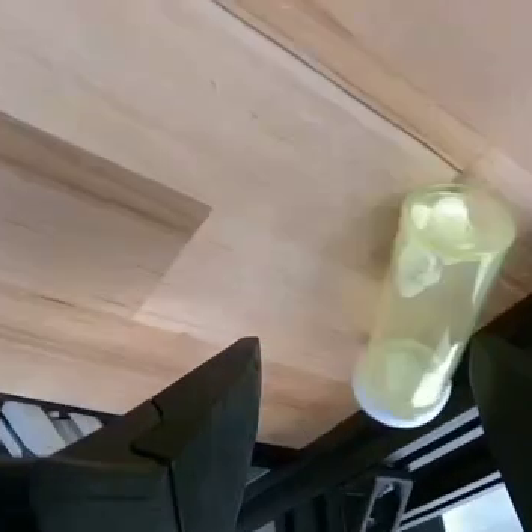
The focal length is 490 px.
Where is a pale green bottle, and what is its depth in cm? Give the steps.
Pixel: (428, 302)
Endpoints: (385, 283), (477, 322)
Apparent size = sqrt((477 - 385)^2 + (322 - 283)^2) = 100 px
Actual size ≈ 2.4 cm
Depth = focal length * actual size / apparent size = 490 * 2.4 / 100 = 11.8 cm
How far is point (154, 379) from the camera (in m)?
0.145
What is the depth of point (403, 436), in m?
0.157
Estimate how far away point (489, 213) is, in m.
0.104
